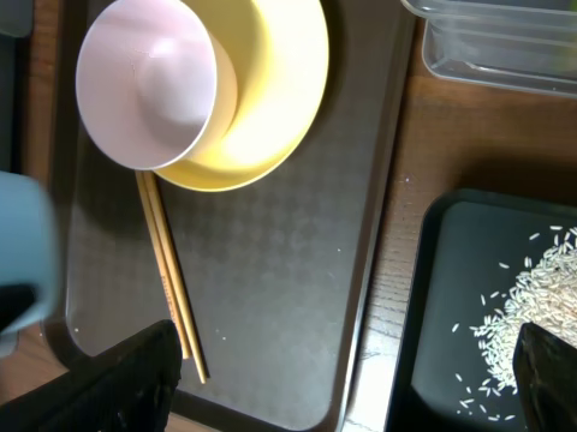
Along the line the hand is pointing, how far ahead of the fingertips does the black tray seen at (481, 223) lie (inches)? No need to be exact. roughly 6 in
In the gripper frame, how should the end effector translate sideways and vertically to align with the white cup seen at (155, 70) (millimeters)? 150 mm left, then 48 mm up
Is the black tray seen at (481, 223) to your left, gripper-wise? no
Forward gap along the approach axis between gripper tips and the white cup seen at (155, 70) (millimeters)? roughly 253 mm
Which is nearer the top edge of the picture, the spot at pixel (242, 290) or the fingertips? the spot at pixel (242, 290)
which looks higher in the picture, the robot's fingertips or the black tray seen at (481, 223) the black tray seen at (481, 223)
